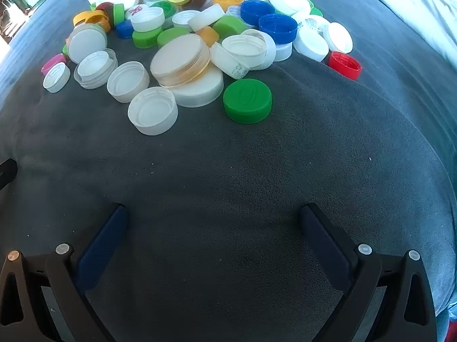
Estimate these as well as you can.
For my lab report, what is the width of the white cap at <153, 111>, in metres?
about 0.029 metres
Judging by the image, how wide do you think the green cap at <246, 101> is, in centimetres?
about 2.9 centimetres
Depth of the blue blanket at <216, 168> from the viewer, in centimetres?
about 11.1 centimetres
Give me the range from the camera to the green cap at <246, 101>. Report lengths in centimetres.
about 11.5 centimetres
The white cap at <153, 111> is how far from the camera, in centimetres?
about 11.6 centimetres
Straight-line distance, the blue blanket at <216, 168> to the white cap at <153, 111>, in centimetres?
about 5.0 centimetres
